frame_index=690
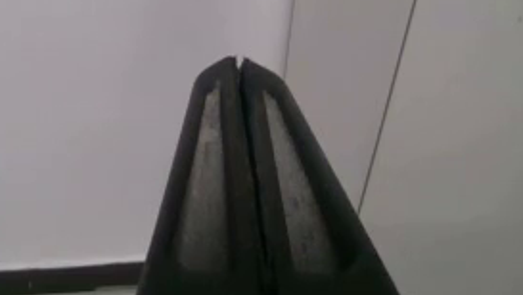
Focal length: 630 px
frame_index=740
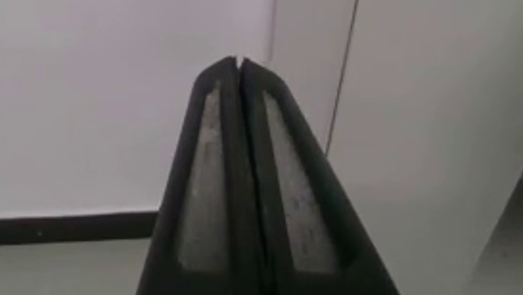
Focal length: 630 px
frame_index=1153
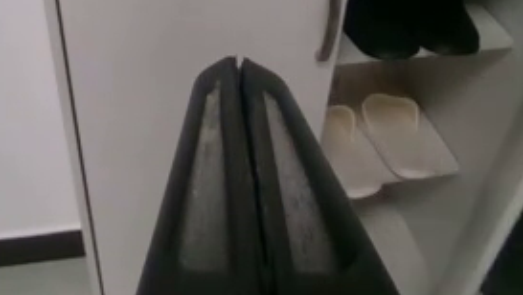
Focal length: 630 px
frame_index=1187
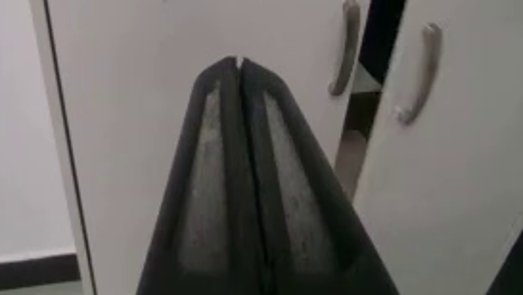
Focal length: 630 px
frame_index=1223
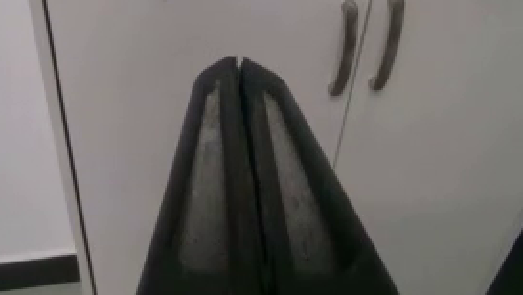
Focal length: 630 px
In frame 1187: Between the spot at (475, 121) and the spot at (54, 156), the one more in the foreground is the spot at (475, 121).
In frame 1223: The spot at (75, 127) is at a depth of 44 cm.
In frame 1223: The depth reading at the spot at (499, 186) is 65 cm.
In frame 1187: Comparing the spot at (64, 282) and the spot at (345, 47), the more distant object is the spot at (64, 282).
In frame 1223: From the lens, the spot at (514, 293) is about 98 cm away.
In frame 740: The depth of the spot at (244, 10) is 81 cm.
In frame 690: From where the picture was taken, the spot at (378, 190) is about 51 cm away.
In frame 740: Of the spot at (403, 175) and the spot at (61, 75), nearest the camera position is the spot at (403, 175).
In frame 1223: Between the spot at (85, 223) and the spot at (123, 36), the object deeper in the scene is the spot at (85, 223).
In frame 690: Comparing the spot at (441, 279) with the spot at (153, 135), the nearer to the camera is the spot at (441, 279).
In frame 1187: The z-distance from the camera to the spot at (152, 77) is 43 cm.
